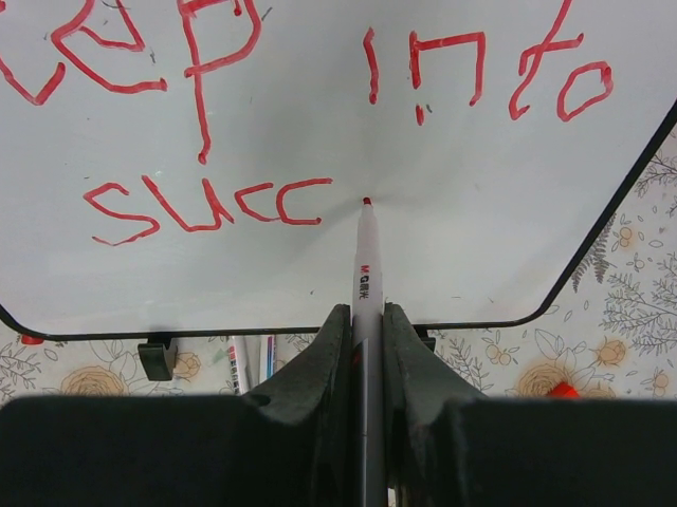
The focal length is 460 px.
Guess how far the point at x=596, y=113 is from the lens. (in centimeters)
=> Depth: 16.4cm.
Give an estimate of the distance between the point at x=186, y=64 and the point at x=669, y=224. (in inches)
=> They're about 12.7in apart.
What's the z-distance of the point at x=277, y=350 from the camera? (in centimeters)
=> Around 28.9cm.
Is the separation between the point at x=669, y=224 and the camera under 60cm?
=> Yep.
